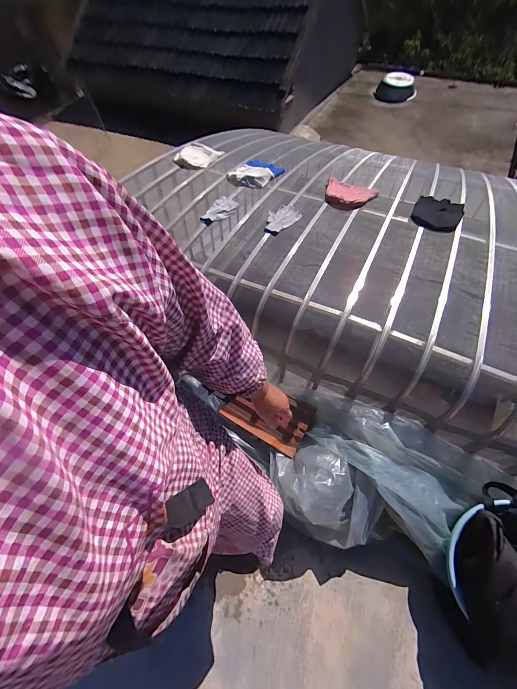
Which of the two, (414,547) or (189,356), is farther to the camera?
(414,547)

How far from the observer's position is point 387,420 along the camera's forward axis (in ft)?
3.381

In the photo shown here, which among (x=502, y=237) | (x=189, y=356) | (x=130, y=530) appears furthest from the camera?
(x=502, y=237)

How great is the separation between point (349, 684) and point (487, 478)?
784 mm

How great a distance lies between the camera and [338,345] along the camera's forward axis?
1.058 metres

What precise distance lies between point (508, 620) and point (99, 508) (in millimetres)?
1119

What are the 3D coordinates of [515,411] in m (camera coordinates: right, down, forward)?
(0.813, 0.211, 0.913)

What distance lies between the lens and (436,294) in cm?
107.9

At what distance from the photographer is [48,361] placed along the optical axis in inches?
5.90

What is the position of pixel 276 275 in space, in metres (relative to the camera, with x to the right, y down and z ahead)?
(0.074, -0.283, 1.172)

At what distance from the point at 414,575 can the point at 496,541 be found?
1.045 ft

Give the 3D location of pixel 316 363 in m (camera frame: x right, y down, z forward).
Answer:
(0.222, 0.073, 1.110)

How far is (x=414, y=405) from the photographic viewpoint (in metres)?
1.033

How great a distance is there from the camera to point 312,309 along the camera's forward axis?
1.088 metres

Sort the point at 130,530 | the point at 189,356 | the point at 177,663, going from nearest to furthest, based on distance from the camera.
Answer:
1. the point at 130,530
2. the point at 189,356
3. the point at 177,663

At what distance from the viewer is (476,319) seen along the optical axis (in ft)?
3.301

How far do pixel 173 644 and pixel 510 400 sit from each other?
4.388ft

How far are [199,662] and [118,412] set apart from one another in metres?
1.216

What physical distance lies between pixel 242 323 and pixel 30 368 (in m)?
0.320

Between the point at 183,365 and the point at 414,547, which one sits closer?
the point at 183,365

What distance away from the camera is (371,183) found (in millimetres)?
1781

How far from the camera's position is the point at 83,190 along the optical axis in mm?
162

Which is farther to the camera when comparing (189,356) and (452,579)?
(452,579)
